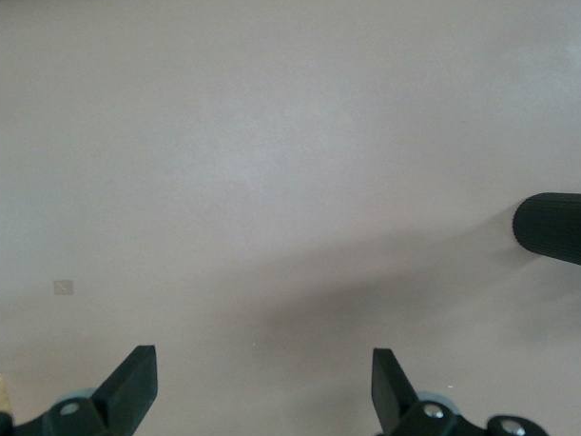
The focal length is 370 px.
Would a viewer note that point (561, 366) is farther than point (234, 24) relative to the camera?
Yes

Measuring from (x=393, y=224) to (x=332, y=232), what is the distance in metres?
0.094

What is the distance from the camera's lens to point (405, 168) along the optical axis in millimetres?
553

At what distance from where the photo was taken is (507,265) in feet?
1.855

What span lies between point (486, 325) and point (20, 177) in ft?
2.445

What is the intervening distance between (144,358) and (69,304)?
20.11 inches

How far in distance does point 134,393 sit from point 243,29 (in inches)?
20.78

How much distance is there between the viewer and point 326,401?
574 mm

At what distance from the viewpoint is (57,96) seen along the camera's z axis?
53.7 centimetres

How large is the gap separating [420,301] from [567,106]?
0.369 metres

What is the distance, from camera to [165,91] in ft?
1.770

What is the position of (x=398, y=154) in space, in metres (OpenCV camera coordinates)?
(0.163, -0.095, 0.551)

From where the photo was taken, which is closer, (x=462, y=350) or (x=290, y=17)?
(x=290, y=17)

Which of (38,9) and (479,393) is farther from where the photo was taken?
(479,393)

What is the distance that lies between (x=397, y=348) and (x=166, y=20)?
1.978 ft

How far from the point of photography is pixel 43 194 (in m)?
0.546

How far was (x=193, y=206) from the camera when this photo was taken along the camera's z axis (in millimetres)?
551

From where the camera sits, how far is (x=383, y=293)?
0.565 m

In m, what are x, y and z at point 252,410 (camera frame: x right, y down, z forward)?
(-0.060, 0.303, 0.573)

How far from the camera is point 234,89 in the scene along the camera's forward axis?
54.1 centimetres

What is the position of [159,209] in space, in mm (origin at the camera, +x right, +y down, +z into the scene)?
(-196, -12, 550)
